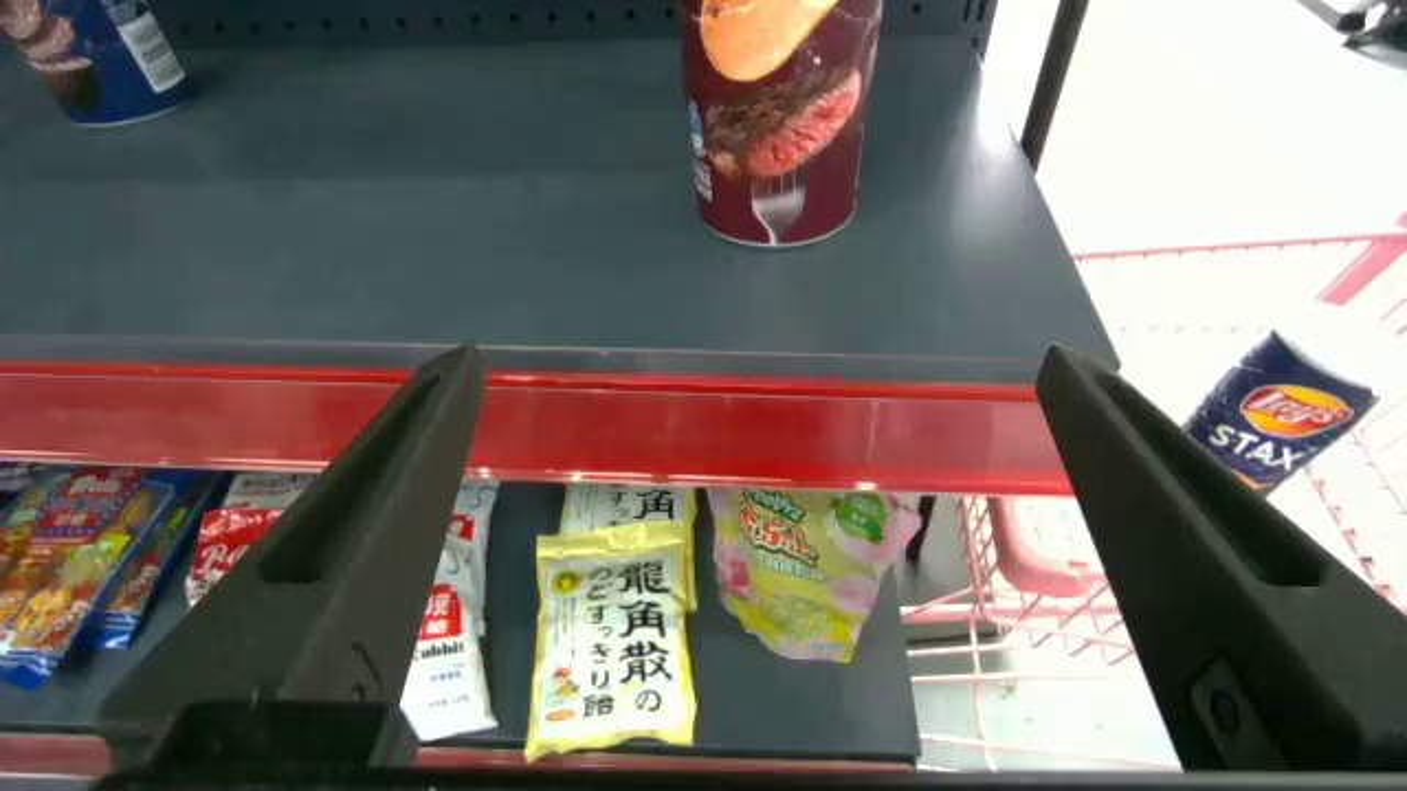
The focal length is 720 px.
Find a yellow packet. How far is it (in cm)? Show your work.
Pixel: (616, 638)
Opposite edges: (598, 530), (611, 743)
Size in the image = sqrt((611 - 598)^2 + (743 - 530)^2) = 213 px
True size ≈ 17.6 cm
Depth = focal length * true size / size in the image = 720 * 17.6 / 213 = 59.5 cm
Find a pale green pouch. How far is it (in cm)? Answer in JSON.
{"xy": [803, 574], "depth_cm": 51.1}
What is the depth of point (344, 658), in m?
0.08
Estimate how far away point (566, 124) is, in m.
0.36
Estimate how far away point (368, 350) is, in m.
0.24
